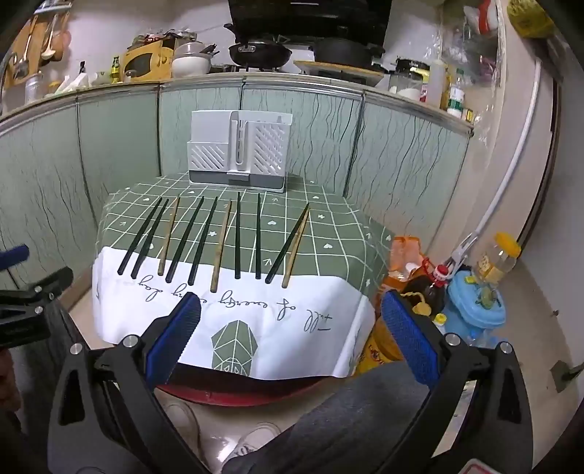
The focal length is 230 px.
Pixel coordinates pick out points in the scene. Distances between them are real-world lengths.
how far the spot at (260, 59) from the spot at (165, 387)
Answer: ~122.3 cm.
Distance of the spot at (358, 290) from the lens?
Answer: ~34.2 cm.
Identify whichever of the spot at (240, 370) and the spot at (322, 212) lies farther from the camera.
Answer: The spot at (322, 212).
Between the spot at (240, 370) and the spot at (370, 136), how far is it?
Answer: ~77.3 cm.
